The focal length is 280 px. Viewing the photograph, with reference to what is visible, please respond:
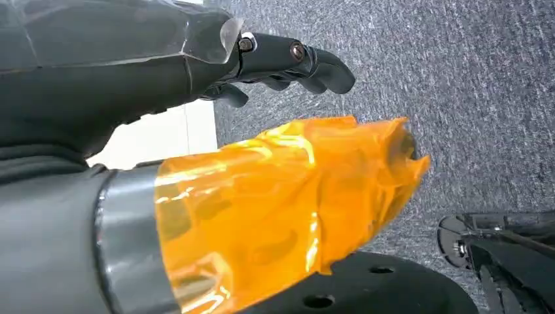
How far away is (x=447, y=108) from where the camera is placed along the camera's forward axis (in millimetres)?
469

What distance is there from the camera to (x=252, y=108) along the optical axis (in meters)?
0.857

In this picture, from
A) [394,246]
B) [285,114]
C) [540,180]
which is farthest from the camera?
[285,114]

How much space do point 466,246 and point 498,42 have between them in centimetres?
30.8

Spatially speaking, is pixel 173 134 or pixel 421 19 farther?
pixel 173 134

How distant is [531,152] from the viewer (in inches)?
15.42

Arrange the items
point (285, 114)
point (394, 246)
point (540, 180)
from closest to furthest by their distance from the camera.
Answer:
1. point (540, 180)
2. point (394, 246)
3. point (285, 114)

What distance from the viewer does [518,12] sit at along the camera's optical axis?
1.319 ft

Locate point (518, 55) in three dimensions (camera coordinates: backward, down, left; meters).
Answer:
(-0.402, -0.150, -0.342)

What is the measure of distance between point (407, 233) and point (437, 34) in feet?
1.182

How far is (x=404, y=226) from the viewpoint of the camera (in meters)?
0.526

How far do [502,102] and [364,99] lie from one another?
0.233 m

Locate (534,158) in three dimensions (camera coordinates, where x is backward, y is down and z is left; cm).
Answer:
(-39.0, 0.0, -35.5)

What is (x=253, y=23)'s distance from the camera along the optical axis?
2.811 ft

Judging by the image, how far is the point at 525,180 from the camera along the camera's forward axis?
0.398 m

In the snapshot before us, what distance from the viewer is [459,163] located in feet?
1.503

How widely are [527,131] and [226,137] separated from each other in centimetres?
78.8

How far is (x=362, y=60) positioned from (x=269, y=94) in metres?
0.299

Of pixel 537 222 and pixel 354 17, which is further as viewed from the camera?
pixel 354 17

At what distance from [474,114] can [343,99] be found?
0.835 ft

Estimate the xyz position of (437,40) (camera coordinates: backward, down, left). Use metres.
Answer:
(-0.480, -0.203, -0.268)

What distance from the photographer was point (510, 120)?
408 mm
